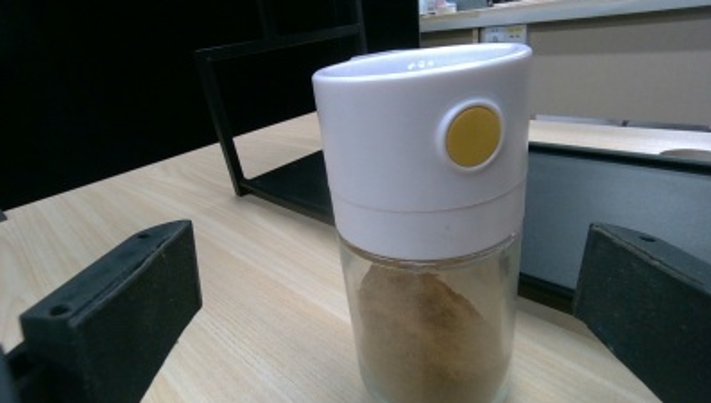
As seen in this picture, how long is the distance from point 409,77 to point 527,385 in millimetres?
145

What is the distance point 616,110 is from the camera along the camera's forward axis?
4.688 feet

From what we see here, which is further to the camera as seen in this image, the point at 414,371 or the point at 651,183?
the point at 651,183

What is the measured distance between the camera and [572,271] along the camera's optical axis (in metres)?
0.219

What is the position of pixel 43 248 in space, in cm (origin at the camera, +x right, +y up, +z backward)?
(-27.9, -4.2, -34.1)

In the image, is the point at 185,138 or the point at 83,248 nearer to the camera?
the point at 83,248

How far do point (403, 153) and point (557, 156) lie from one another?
324 millimetres

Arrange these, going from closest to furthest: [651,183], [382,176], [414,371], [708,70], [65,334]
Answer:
[65,334]
[382,176]
[414,371]
[651,183]
[708,70]

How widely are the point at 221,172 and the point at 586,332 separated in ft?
1.335

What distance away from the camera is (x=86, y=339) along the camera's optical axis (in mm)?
56

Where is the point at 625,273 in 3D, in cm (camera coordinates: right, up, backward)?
(5.5, -1.4, -7.9)

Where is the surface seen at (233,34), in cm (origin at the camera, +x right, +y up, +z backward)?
(-43.1, 58.9, -137.1)

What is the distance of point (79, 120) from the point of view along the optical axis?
1.054 metres

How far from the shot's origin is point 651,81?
1331mm

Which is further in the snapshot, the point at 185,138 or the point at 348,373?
the point at 185,138

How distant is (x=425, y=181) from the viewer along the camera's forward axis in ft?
0.339

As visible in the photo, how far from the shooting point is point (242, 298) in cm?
24.6

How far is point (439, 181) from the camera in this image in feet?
0.339

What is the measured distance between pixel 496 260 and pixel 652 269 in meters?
0.049

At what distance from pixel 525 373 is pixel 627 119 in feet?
5.195

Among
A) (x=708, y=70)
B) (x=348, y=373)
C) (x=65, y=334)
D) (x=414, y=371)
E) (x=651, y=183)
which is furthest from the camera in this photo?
(x=708, y=70)

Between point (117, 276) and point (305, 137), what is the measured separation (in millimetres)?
510

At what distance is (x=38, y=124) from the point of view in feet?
3.232
